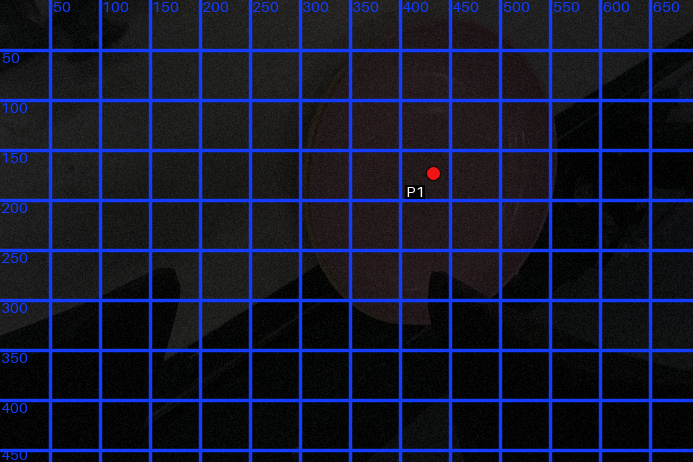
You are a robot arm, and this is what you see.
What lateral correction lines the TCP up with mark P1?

8.8 centimetres right

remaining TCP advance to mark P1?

~14.6 centimetres

